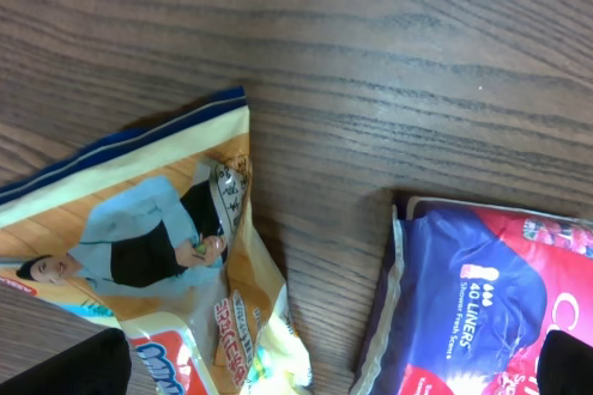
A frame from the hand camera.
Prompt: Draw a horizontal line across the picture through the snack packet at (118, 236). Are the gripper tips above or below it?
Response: The gripper tips appear below the snack packet at (118, 236) in the picture.

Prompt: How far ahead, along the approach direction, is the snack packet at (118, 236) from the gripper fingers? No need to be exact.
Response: Counting only the direction the gripper points, the snack packet at (118, 236) is ahead of the jaw tips by 2 in.

